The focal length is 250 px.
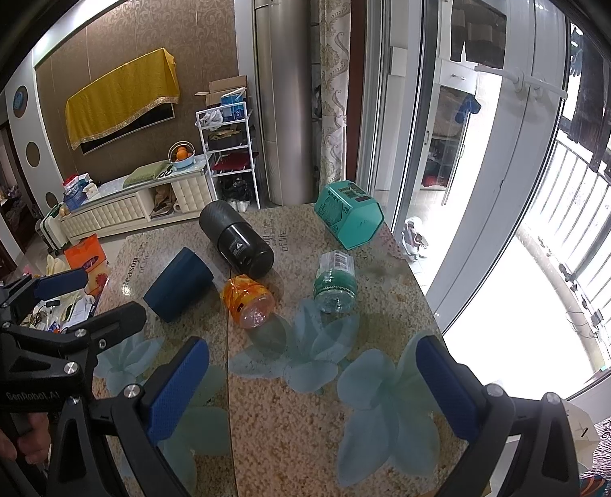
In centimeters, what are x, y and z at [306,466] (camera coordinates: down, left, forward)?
(25.3, 0.1, 20.6)

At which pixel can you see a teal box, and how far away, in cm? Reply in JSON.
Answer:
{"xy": [348, 221], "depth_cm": 40.6}

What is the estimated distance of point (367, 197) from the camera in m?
0.41

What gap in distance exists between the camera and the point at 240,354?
31.9 centimetres

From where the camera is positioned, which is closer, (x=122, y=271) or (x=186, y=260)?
(x=186, y=260)

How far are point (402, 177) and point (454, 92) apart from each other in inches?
38.95

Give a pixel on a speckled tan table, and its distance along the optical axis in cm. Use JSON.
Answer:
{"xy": [295, 435], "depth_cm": 23.6}

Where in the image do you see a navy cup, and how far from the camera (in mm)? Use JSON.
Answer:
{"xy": [178, 285], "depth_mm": 349}

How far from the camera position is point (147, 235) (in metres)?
0.53

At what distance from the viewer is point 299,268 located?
17.05 inches

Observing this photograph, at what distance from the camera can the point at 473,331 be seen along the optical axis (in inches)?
31.52

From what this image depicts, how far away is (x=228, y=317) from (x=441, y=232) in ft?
5.51

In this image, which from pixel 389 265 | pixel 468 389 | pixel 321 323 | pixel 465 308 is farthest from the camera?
pixel 465 308

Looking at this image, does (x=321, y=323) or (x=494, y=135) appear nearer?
(x=321, y=323)

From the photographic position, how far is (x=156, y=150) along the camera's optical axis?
1.66 m

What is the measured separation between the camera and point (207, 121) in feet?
4.27

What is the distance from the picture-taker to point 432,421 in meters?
0.23

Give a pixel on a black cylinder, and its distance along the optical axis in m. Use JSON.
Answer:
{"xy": [237, 244], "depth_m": 0.384}

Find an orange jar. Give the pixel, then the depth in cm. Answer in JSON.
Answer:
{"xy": [249, 300], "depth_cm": 31.0}

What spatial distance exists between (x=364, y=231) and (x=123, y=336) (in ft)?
1.35

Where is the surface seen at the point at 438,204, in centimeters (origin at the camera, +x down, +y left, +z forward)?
(-38.1, -109.5, 181.8)

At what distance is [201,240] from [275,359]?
1.021 ft
